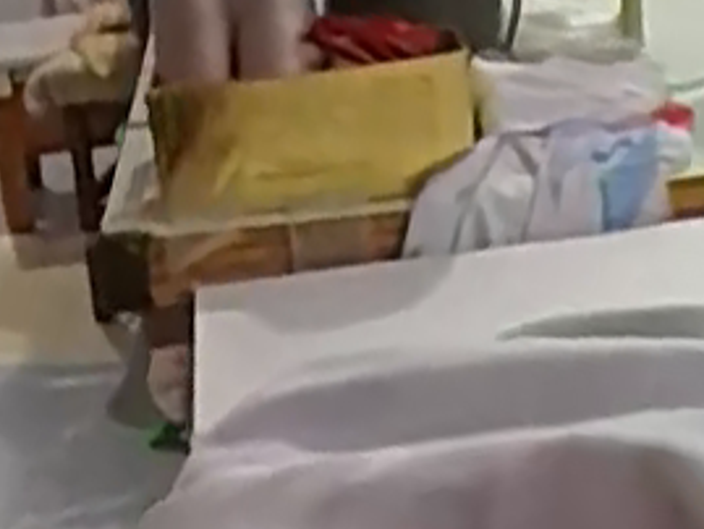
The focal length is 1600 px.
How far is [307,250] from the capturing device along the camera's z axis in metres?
0.904

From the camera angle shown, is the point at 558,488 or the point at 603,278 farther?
the point at 603,278

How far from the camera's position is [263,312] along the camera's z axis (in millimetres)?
853

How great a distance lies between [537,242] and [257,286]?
0.156 meters

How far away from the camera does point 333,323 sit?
0.831 m

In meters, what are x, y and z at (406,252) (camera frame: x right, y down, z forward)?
(0.031, -0.006, 0.892)

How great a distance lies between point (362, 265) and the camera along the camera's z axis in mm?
878

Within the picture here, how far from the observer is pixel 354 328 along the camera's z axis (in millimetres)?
816

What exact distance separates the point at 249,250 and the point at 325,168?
64mm

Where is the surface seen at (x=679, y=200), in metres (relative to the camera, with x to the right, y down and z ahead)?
(0.185, -0.036, 0.911)

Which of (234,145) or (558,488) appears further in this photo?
(234,145)

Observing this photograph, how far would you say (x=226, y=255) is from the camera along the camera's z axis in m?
0.906

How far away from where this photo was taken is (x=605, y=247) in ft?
2.824

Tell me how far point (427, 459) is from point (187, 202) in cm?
44.3

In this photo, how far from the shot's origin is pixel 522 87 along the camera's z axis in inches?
37.60

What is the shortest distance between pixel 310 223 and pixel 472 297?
107 millimetres

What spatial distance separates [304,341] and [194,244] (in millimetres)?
137

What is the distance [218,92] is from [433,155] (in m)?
0.126

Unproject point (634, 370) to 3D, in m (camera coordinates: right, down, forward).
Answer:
(0.108, 0.041, 0.611)

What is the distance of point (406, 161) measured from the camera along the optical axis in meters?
0.912
